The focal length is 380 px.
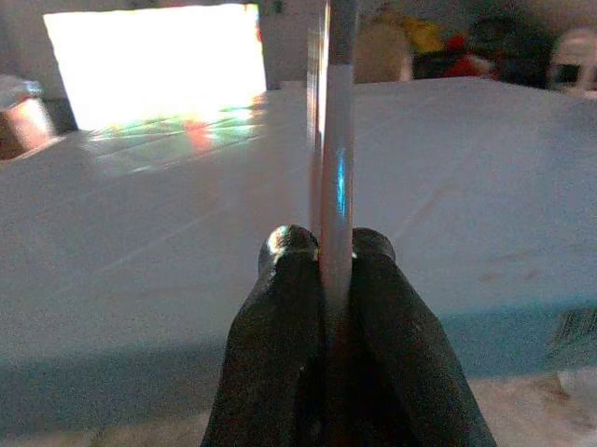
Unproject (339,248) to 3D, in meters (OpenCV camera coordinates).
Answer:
(0.007, 0.005, 0.074)

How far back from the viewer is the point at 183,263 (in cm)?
23.6

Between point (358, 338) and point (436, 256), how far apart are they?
175mm

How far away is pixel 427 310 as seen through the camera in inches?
2.62

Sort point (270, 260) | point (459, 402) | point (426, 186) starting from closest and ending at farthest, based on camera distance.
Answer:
point (459, 402), point (270, 260), point (426, 186)

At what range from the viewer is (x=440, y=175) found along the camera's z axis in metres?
0.345

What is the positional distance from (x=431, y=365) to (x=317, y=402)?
0.020 m

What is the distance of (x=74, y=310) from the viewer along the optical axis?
7.92 inches

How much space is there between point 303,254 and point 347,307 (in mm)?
14

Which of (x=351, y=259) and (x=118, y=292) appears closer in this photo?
(x=351, y=259)

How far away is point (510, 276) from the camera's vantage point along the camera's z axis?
0.204 metres

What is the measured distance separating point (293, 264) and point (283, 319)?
0.013 metres

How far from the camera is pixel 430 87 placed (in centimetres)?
83.8

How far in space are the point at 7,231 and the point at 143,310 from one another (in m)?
0.205

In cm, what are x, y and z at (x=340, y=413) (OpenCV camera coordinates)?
(0.7, 3.4, 6.7)

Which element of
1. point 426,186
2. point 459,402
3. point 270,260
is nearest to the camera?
point 459,402

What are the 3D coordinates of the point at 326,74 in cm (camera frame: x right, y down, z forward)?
(0.6, -3.3, 8.4)

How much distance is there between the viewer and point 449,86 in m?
0.836

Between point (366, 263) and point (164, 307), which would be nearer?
point (366, 263)

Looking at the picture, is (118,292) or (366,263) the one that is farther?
(118,292)

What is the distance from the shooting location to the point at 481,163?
37.1 centimetres

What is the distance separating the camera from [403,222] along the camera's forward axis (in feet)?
0.880

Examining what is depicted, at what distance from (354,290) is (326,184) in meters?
0.022
